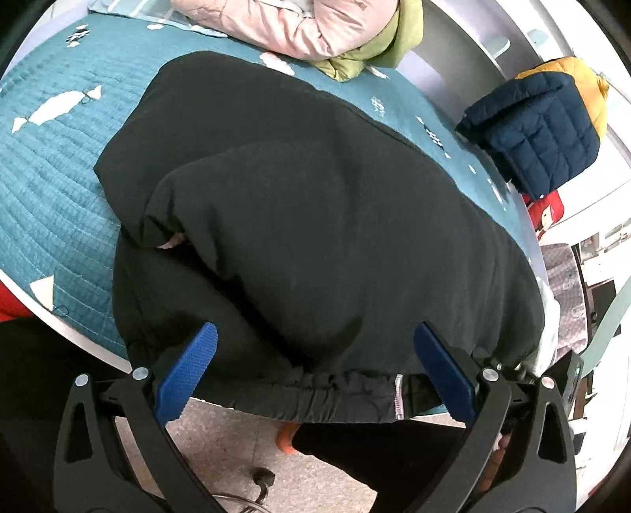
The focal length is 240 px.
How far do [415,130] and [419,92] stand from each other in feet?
1.563

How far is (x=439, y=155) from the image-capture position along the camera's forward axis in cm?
61.5

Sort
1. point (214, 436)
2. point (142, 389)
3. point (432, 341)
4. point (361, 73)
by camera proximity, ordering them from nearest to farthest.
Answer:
point (142, 389), point (432, 341), point (214, 436), point (361, 73)

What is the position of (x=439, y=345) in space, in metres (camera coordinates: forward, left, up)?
(0.086, -0.051, -0.036)

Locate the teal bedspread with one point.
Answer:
(51, 165)

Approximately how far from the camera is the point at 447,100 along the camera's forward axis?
0.898m

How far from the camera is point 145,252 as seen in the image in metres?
0.114

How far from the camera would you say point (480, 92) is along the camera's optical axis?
0.774m

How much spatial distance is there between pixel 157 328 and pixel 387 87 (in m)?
0.867

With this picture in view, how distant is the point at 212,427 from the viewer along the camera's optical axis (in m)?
0.470

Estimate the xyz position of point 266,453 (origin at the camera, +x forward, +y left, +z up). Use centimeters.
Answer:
(50.1, 13.2, -54.0)

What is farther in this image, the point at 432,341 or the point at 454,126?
the point at 454,126

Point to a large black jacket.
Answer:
(315, 190)

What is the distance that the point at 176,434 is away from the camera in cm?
41.8

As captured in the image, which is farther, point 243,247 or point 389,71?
point 389,71

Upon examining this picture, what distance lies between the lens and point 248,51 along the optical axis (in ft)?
1.184

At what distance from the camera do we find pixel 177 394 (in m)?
0.066

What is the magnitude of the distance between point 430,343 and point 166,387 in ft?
0.337

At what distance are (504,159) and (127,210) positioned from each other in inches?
50.56
